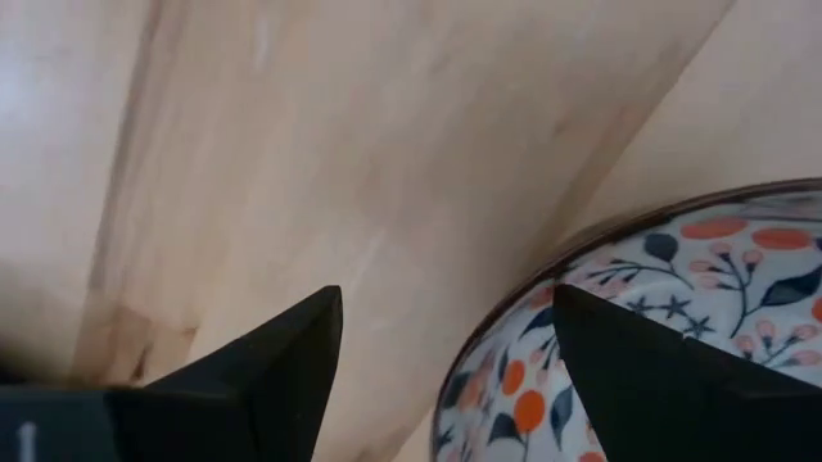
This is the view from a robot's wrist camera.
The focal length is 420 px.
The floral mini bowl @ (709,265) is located 6.6 cm from the end effector's fingertips.
